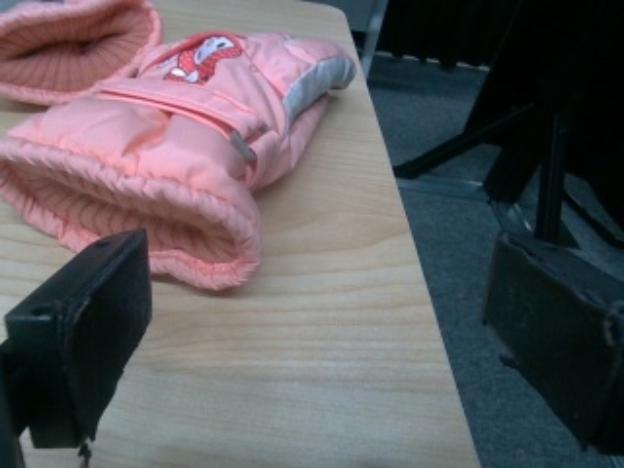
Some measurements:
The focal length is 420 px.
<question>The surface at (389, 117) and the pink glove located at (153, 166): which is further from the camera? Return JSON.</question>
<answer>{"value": "surface at (389, 117)"}</answer>
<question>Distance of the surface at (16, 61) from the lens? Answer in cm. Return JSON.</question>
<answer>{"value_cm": 19.8}</answer>
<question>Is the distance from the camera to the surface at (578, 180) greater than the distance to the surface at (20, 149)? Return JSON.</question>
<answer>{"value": true}</answer>
